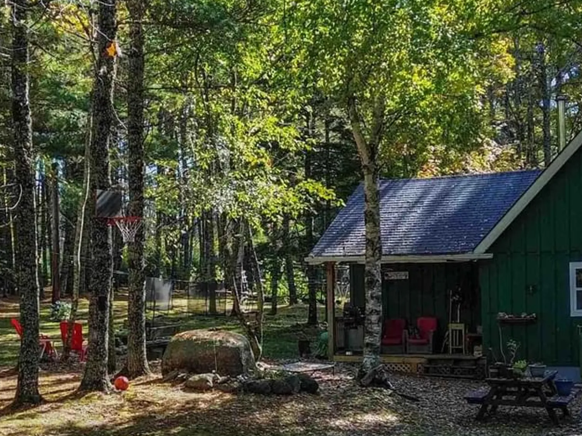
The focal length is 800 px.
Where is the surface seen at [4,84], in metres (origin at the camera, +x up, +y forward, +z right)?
(2.51, 14.98, -5.42)

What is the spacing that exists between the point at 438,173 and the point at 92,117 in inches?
902

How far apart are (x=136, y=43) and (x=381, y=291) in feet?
27.5

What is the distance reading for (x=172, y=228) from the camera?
2699 centimetres

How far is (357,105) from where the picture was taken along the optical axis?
647 inches

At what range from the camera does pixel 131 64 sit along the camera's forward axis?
14441mm

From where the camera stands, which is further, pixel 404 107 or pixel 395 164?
pixel 395 164

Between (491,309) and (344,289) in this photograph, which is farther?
(344,289)

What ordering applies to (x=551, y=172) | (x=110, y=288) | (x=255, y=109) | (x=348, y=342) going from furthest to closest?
(x=255, y=109), (x=348, y=342), (x=551, y=172), (x=110, y=288)

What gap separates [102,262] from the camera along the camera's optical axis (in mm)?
13479

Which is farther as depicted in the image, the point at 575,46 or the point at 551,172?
the point at 575,46

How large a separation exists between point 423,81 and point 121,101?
44.4 feet

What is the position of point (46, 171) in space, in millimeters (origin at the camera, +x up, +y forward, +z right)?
(2144, 37071, -11511)

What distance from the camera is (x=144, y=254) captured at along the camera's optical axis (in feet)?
50.9

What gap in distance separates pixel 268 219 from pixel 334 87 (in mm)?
16639

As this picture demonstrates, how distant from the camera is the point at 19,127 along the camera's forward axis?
12056 mm

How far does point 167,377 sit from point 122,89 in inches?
355

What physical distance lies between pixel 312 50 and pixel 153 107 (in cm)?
1404

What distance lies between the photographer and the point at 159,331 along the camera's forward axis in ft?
72.3

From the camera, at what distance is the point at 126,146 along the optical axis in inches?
737

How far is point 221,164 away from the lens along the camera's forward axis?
2243 centimetres

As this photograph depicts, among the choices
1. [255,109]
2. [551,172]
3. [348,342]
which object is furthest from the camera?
[255,109]

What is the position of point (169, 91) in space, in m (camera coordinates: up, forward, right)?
(3.99, 25.48, -3.89)
